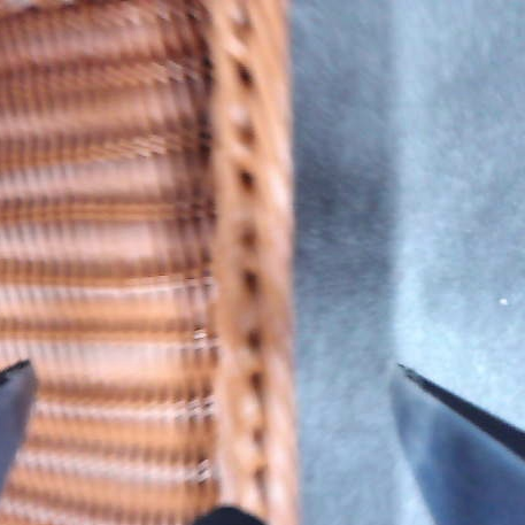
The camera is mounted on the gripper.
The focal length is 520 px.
Please tell me how far I should go up or down in the gripper's own frame to center on the brown wicker basket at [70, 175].
Answer:
up by 3.9 centimeters
Would you say the brown wicker basket is left or right of the gripper?
Answer:
left
I need the approach-axis distance from the fingertips to the brown wicker basket.
Answer:
about 6.7 centimeters
